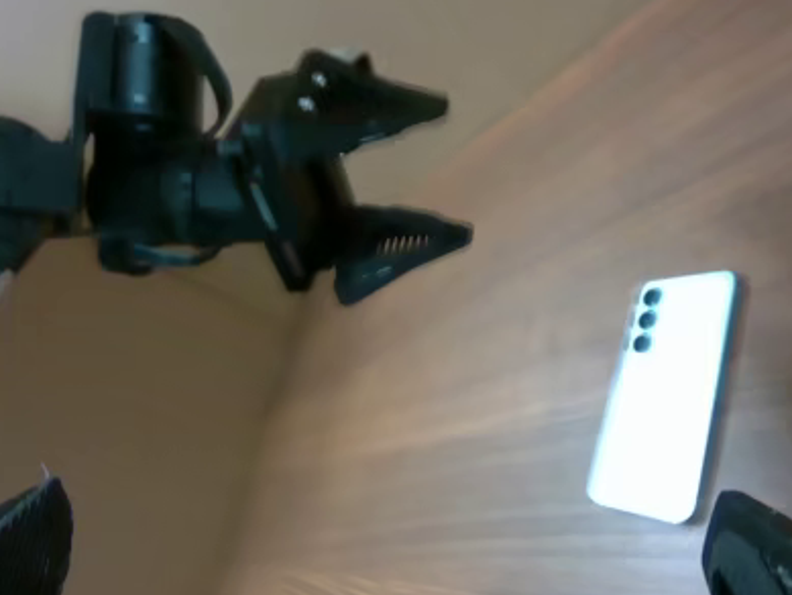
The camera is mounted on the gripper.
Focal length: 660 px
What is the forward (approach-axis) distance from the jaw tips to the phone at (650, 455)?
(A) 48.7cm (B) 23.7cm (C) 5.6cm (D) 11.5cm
(B)
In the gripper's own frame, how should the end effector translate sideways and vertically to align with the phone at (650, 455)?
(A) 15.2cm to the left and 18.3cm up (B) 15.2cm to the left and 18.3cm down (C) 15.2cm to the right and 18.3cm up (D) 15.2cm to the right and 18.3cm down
(D)
